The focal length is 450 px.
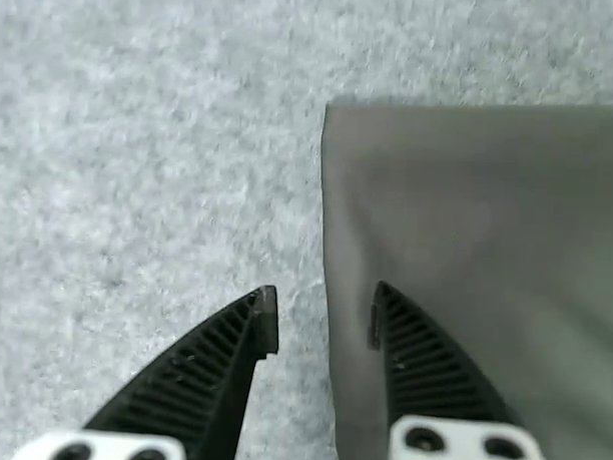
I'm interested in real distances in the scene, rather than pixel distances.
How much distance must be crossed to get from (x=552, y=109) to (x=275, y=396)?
162mm

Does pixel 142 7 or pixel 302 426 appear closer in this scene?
pixel 142 7

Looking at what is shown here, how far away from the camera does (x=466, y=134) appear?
16.8 cm

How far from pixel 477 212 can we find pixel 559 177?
3.2 centimetres

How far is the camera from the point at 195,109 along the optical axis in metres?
0.164

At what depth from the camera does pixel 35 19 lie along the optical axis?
0.151m

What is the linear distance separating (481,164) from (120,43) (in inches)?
5.39

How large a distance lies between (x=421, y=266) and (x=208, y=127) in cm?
9.9

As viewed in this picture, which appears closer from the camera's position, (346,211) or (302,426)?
(346,211)

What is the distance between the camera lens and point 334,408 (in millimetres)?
208

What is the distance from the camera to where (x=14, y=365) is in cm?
19.2

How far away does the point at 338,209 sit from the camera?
0.578 feet

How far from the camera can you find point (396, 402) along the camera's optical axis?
8.7cm

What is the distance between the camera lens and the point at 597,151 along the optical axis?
17.1 cm

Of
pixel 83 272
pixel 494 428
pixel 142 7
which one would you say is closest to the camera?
pixel 494 428

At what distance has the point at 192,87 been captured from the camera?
0.530 ft

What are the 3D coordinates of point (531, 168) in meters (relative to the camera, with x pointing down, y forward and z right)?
(-0.023, 0.174, 0.084)

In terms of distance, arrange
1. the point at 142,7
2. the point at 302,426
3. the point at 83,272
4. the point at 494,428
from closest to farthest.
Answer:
the point at 494,428
the point at 142,7
the point at 83,272
the point at 302,426

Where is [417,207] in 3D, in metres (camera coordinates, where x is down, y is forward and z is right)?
(-0.009, 0.178, 0.043)

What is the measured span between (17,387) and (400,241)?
17.5cm

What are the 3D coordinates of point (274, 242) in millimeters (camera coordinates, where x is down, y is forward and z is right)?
(5, 182, -13)

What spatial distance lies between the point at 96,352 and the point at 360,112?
0.146m

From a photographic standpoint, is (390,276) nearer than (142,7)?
No
